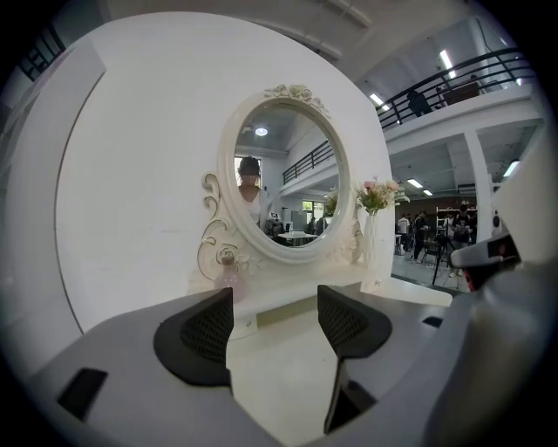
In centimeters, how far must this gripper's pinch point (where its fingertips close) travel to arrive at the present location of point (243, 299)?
24.2

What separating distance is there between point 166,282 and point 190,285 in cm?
7.2

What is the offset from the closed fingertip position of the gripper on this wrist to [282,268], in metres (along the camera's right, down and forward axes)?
(0.006, 0.090, 0.298)

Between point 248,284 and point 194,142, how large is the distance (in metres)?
0.439

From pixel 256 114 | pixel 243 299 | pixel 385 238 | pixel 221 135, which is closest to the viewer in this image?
pixel 243 299

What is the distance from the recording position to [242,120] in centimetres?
33.8

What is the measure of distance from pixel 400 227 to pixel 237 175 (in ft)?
19.911

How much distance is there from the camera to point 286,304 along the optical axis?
0.289 m

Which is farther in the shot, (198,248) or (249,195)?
(249,195)

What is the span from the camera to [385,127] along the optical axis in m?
2.124

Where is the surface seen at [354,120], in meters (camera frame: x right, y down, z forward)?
(0.422, -0.572, 0.561)

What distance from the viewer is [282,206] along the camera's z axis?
0.429 m

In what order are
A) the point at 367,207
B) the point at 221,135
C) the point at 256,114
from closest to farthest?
the point at 221,135 → the point at 256,114 → the point at 367,207

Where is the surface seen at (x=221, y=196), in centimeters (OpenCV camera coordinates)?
(-15.2, -7.2, 33.4)

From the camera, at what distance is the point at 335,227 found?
1.636 ft

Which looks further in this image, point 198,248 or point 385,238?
point 385,238

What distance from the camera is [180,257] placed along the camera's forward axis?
0.302 meters

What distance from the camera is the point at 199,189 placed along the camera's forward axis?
1.035 feet

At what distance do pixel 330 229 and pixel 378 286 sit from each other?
32.2 centimetres

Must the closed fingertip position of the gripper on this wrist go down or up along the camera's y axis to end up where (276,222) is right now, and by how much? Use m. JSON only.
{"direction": "up", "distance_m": 0.058}

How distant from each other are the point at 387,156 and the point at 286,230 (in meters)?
0.987

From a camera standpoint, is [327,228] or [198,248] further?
[327,228]

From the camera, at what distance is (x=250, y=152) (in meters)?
0.377

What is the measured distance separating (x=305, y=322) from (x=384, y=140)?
1258 mm

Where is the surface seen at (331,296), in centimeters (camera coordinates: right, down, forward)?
(3.2, 4.4, 7.1)

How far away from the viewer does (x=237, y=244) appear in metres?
0.352

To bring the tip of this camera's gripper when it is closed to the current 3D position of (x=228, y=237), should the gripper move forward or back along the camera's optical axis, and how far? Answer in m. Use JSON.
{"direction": "forward", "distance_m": 0.233}
